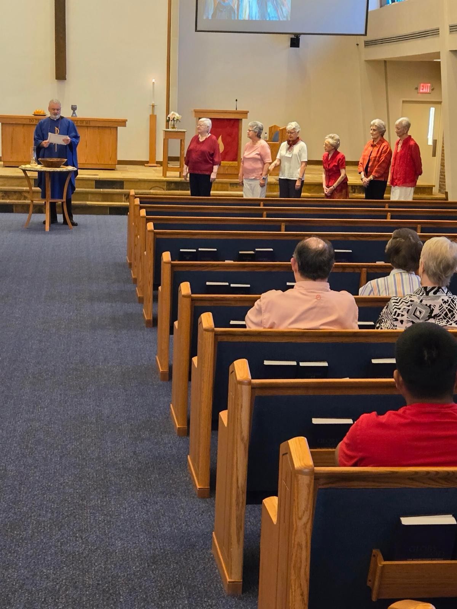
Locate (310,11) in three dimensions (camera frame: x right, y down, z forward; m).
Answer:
(1.29, -4.59, 11.80)

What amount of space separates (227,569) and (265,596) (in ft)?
1.33

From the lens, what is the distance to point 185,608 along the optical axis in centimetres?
220

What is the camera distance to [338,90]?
44.9 feet

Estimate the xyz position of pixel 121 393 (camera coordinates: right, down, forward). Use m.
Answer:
(-0.55, 0.46, 3.89)

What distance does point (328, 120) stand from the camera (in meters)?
13.8

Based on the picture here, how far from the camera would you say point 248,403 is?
216 cm

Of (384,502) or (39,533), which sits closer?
(384,502)

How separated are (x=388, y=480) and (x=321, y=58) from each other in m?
12.9

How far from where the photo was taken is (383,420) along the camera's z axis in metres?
1.72

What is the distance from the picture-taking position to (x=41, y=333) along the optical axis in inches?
191

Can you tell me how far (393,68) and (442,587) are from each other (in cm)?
1284

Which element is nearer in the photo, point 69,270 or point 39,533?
point 39,533

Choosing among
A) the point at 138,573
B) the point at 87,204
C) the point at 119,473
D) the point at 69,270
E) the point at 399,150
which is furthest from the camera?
the point at 87,204

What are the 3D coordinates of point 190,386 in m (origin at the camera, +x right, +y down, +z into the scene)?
(-0.21, 0.45, 4.16)

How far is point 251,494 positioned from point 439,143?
1193 cm

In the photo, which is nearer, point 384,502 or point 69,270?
point 384,502

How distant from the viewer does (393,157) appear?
8.40 m

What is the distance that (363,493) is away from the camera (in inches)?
61.4

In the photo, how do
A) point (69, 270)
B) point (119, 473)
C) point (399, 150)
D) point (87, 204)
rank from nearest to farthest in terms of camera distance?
point (119, 473) → point (69, 270) → point (399, 150) → point (87, 204)

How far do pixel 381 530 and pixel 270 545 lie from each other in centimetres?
33

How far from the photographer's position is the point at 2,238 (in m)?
8.10

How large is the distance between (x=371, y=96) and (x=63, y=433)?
11476mm
